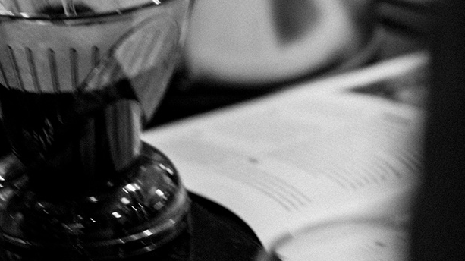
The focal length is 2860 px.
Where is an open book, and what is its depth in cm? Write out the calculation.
Pixel: (310, 148)
Opposite edges: (181, 177), (423, 121)
Span in the image = sqrt((423 - 181)^2 + (177 - 121)^2) = 248 px
True span ≈ 11.6 cm
Depth = focal length * true span / span in the image = 2860 * 11.6 / 248 = 133.8 cm
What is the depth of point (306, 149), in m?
1.346
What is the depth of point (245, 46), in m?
1.442
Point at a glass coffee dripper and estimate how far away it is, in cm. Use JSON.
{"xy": [70, 98], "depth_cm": 121.4}
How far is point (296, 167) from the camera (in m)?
1.327
